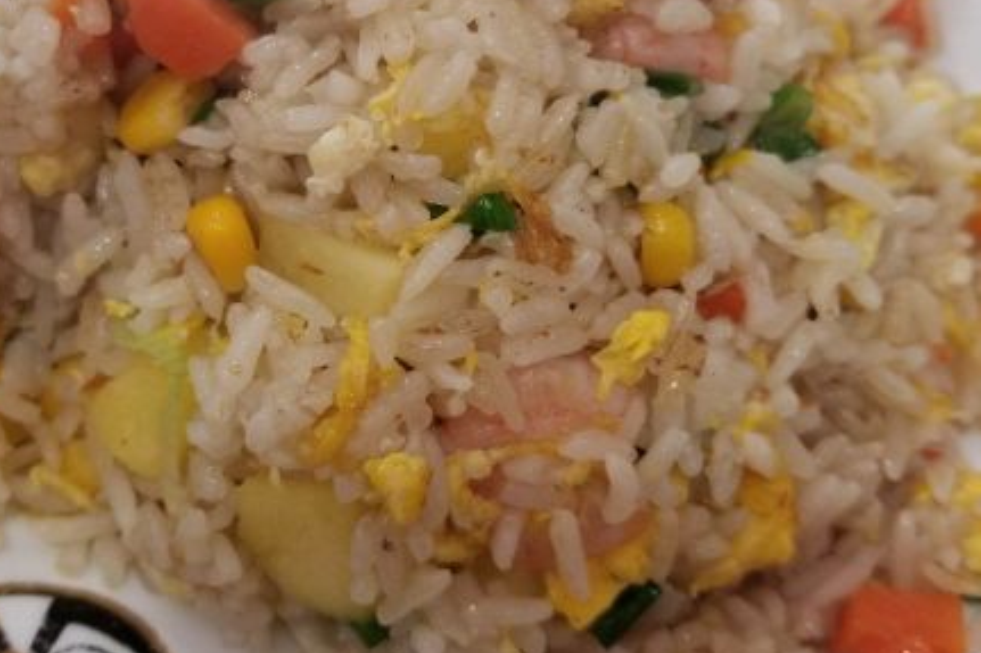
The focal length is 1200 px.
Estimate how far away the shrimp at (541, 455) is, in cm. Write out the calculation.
Edges: (549, 360), (549, 565)
Actual span: about 2.5 cm
Span in pixels = 565 - 360 = 205 px
Distance = focal length * actual span / span in pixels = 1200 * 2.5 / 205 = 14.6 cm
